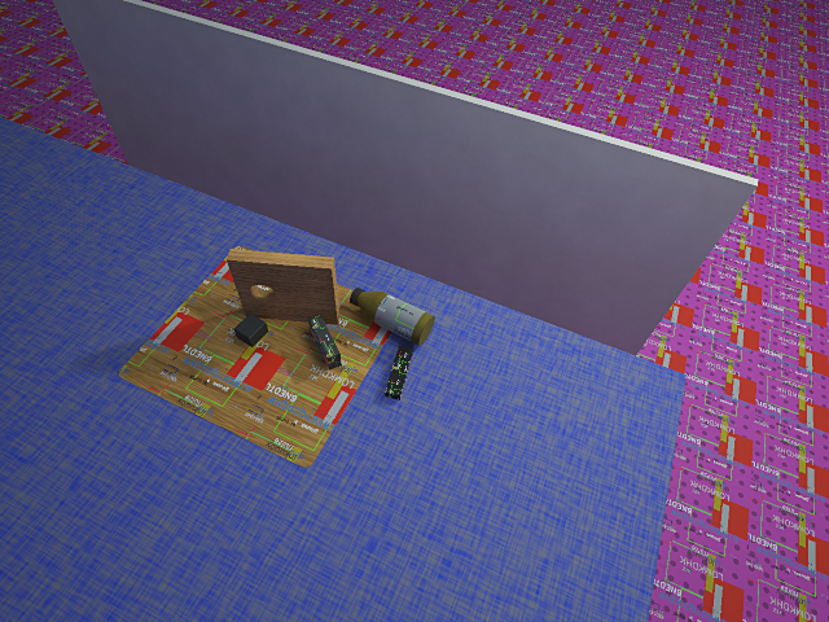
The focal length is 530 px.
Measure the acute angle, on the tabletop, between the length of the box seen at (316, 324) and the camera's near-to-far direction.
31°
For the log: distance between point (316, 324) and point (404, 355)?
6.0 inches
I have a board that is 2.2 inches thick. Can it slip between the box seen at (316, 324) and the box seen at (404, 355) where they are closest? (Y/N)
Y
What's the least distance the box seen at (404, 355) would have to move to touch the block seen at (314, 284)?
4.5 inches
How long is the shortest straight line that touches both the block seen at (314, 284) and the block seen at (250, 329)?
0.4 inches
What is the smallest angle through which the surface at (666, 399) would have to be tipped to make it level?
0°
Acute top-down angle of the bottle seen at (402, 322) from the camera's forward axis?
64°
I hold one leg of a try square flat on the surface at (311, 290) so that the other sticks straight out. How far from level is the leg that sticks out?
0°
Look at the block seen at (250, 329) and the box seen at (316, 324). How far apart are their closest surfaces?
2.7 inches
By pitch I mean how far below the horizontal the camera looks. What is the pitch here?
53°
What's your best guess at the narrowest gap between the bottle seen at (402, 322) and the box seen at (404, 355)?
0.4 inches
